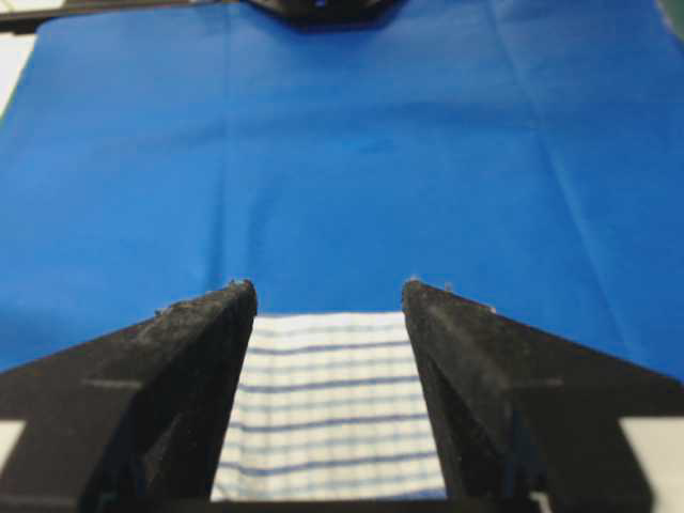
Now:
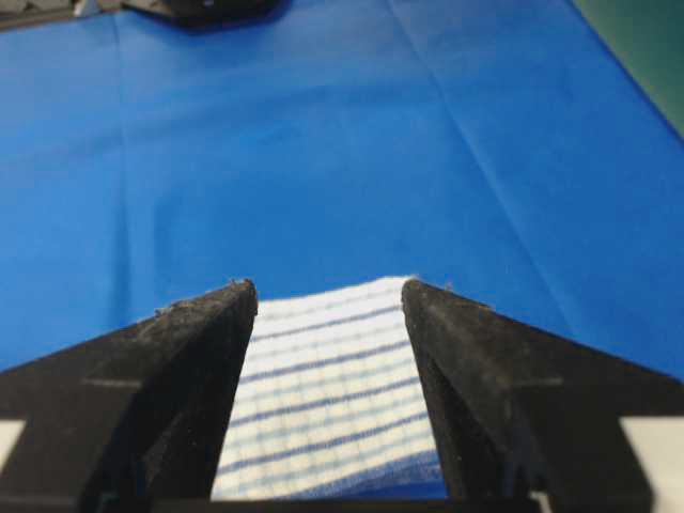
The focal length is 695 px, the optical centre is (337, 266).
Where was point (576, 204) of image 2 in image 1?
[658, 249]
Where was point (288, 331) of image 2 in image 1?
[366, 339]
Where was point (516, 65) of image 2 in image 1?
[615, 99]
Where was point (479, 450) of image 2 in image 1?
on the gripper
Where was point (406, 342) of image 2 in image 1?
hidden
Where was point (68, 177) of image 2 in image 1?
[175, 163]
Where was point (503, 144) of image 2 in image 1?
[592, 179]
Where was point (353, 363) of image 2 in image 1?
hidden
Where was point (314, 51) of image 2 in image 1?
[416, 63]
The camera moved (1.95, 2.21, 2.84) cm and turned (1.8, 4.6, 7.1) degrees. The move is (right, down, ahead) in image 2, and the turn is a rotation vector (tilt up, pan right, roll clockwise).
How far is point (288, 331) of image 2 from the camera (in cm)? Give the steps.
Same point in image 1: (366, 339)
Lens distortion: small
Corrected for the turn = (366, 339) rotated by (-1.8, -4.6, -7.1) degrees = (321, 360)
Shift in x = 321 − 288 = 33 px
Pixels from centre = 321 − 337 = -16 px
Depth = (focal length × move right − pixels from centre × move ahead) ÷ shift = (695 × 1.95 − (-16) × 2.84) ÷ 33 = (1355.25 − (-45.44)) ÷ 33 = 1400.69 ÷ 33 = 42.4 cm
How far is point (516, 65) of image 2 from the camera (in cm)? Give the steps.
Same point in image 1: (615, 99)
Lens distortion: small
Corrected for the turn = (615, 99) rotated by (-1.8, -4.6, -7.1) degrees = (530, 98)
Shift in y = 98 − 65 = 33 px
Pixels from centre = 98 − 266 = -168 px
Depth = (focal length × move down − pixels from centre × move ahead) ÷ shift = (695 × 2.21 − (-168) × 2.84) ÷ 33 = (1535.95 − (-477.12)) ÷ 33 = 2013.07 ÷ 33 = 61.0 cm
